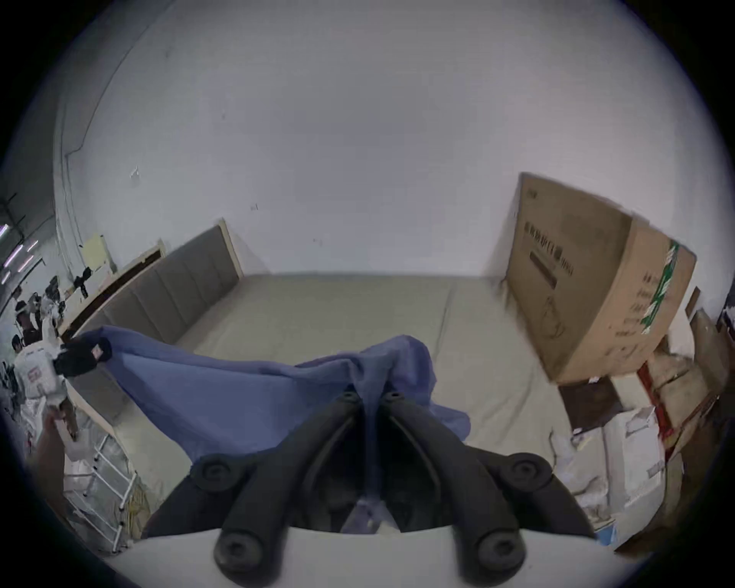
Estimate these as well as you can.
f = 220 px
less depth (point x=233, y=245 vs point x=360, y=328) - Point x=360, y=328
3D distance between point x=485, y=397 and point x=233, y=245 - 143.4 centimeters
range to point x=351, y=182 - 85.0 centimeters
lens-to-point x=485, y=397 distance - 47.2 centimeters
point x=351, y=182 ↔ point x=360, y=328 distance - 60.4 centimeters
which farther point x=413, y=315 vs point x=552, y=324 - Point x=413, y=315
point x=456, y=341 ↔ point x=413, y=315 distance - 19.1 centimeters
